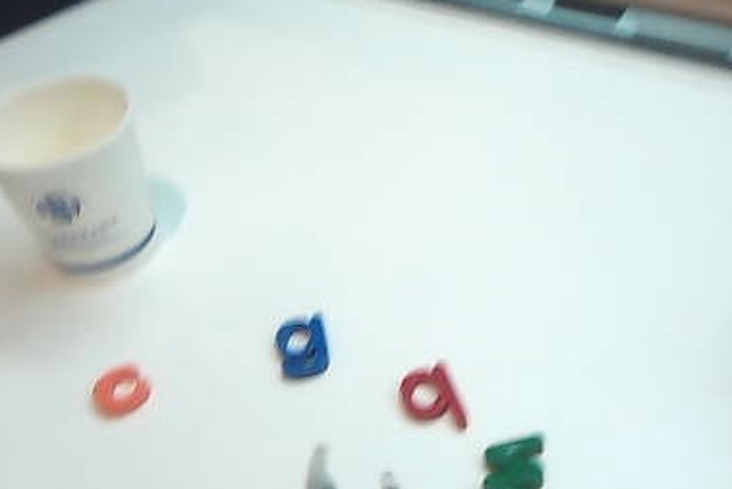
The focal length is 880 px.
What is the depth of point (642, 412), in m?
0.354
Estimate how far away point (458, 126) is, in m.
0.518
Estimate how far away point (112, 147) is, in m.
0.395
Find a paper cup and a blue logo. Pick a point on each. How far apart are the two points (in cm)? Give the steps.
Paper cup: pixel (80, 118), depth ≈ 44.0 cm
Blue logo: pixel (62, 209), depth ≈ 39.9 cm
Difference in the image plane ≈ 4.4 cm
Depth difference = 44.0 − 39.9 = 4.1 cm
Straight-line distance = √(difference in the image plane² + depth difference²) = √(4.4² + 4.1²) = 6.0 cm
